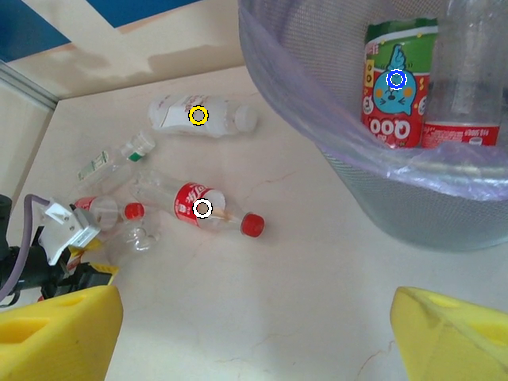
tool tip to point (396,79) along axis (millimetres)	233
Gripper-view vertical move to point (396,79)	up
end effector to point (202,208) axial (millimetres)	302
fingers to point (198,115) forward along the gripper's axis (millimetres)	424
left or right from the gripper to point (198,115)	left
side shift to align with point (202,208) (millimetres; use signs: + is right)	-72
